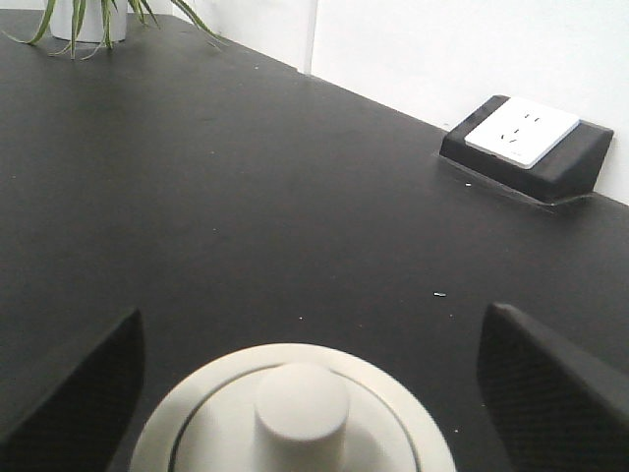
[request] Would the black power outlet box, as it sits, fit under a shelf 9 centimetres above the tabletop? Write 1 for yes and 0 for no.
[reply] 1
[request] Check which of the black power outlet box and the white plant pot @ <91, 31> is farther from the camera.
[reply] The white plant pot
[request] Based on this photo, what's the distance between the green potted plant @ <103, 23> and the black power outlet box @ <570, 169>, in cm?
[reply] 82.6 centimetres
